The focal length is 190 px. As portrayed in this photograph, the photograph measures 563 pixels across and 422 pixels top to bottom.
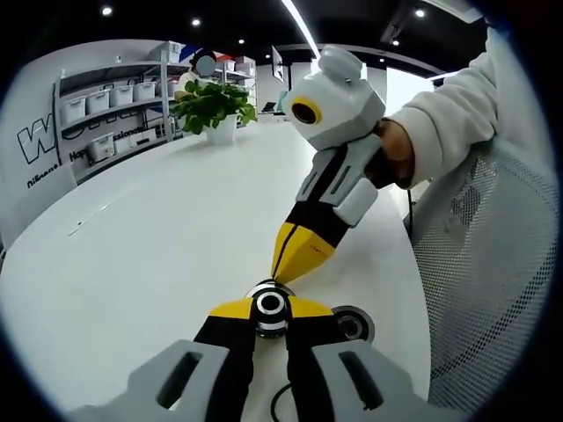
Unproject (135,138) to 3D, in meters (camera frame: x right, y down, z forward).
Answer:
(-1.839, -0.992, 1.748)

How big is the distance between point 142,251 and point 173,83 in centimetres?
278.6

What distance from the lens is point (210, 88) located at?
608 millimetres

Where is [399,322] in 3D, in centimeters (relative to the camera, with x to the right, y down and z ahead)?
(10.4, 9.1, 11.3)

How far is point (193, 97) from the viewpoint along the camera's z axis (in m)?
0.612

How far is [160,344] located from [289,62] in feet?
7.822

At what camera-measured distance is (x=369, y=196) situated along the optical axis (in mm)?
113

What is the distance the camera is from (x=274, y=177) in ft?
1.246

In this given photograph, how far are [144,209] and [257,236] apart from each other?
23.7 cm

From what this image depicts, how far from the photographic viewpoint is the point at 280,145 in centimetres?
64.7

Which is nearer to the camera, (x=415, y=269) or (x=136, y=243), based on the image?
(x=415, y=269)

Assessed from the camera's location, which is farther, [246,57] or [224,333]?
[246,57]

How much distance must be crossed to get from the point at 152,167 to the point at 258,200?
0.509 m

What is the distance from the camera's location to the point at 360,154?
0.397ft

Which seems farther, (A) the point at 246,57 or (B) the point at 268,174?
(A) the point at 246,57

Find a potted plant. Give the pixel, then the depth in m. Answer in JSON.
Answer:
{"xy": [212, 104], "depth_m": 0.615}

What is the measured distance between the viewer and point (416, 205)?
229 mm

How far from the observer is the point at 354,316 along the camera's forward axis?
0.361 feet
